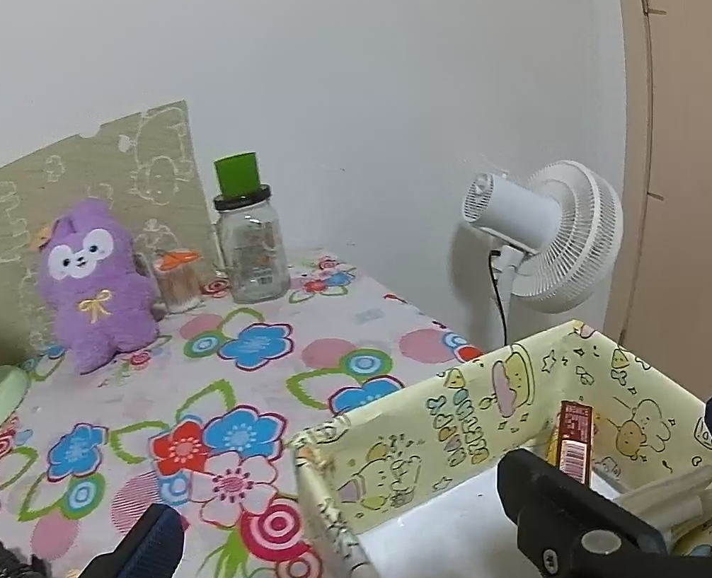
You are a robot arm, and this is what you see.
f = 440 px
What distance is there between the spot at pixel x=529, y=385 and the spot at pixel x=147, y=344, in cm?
approx 43.8 centimeters
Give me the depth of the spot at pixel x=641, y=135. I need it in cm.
The spot at pixel x=641, y=135 sits about 91.3 centimeters away.
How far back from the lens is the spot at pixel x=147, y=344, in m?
The camera is 0.490 meters from the spot at pixel x=147, y=344.
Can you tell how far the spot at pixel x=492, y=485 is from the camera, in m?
I'd say 0.249 meters.
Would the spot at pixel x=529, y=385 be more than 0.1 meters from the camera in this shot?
yes
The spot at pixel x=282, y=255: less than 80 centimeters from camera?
yes
